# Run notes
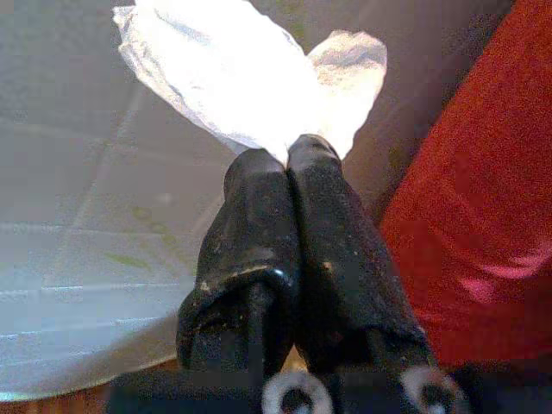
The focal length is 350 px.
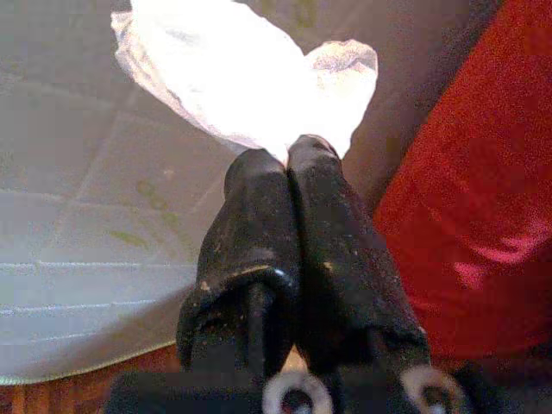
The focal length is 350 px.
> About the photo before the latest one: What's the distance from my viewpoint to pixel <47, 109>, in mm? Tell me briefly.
169 mm or so.
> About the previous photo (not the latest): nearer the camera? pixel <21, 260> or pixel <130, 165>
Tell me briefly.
Pixel <130, 165> is closer.
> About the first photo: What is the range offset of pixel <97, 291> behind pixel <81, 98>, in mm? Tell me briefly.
Around 162 mm, I think.
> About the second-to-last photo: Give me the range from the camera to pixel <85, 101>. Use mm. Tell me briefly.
Pixel <85, 101> sits about 171 mm away.
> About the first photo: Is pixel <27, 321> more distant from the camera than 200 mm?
Yep.
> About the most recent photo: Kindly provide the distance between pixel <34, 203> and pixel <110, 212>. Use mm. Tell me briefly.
Around 52 mm.
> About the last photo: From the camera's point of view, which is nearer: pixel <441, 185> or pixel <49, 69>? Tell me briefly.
The nearer one is pixel <49, 69>.
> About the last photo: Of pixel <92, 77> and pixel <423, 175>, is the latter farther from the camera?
Yep.
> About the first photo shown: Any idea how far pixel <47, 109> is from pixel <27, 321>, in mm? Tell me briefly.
Just about 262 mm.
